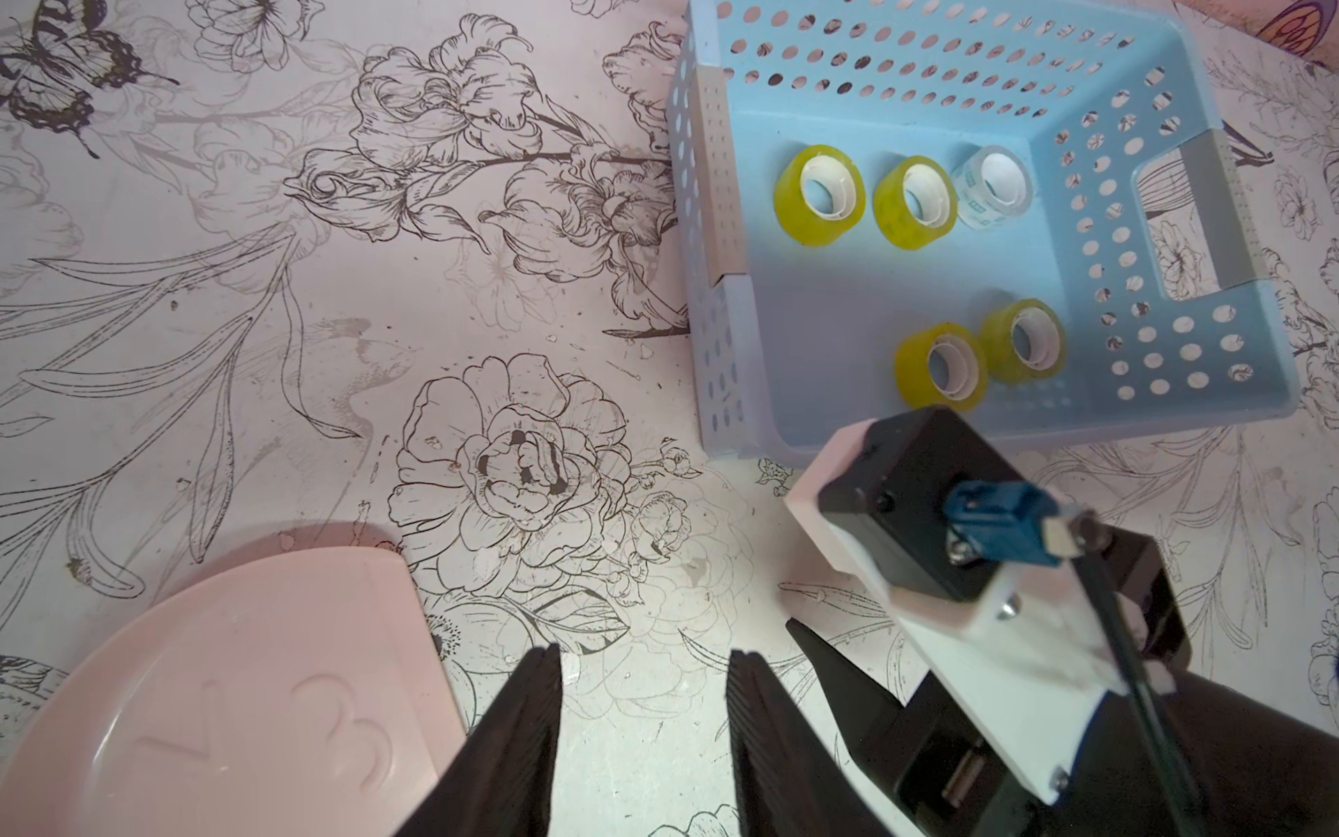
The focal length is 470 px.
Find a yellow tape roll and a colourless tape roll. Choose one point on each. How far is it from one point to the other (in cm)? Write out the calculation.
Yellow tape roll: at (825, 167), depth ≈ 26.5 cm
Colourless tape roll: at (992, 181), depth ≈ 30.8 cm
Difference in the image plane ≈ 12.7 cm
Depth difference = 30.8 - 26.5 = 4.3 cm
Straight-line distance = √(difference in the image plane² + depth difference²) = √(12.7² + 4.3²) = 13.4 cm
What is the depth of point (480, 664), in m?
0.201
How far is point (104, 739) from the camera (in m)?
0.165
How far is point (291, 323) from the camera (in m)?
0.206
